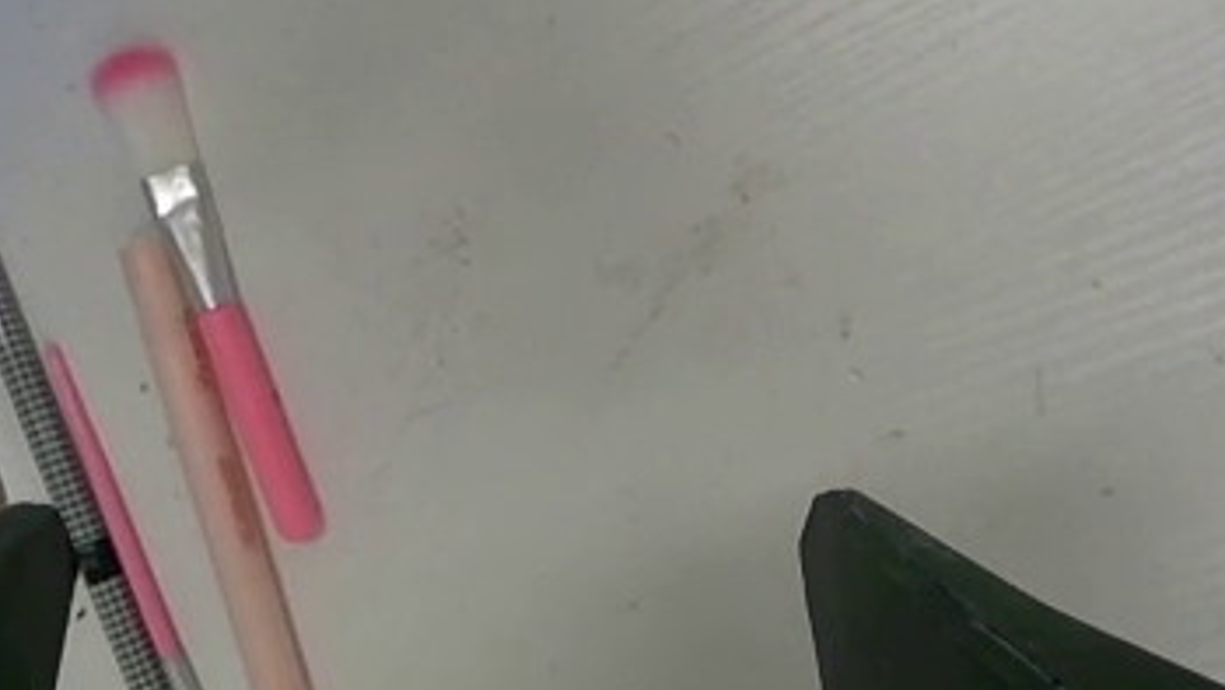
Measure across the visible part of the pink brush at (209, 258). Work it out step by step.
Physical size: about 12.3 cm
Edges: (122, 49), (322, 527)
Size in the image = sqrt((322 - 122)^2 + (527 - 49)^2) = 518 px
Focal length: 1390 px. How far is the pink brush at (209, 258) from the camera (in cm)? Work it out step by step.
Distance = focal length * physical size / size in the image = 1390 * 12.3 / 518 = 33.0 cm
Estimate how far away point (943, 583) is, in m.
0.111
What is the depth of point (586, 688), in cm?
31.3
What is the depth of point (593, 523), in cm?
30.7
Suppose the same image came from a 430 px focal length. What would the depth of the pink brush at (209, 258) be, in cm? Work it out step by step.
Distance = focal length * physical size / size in the image = 430 * 12.3 / 518 = 10.2 cm
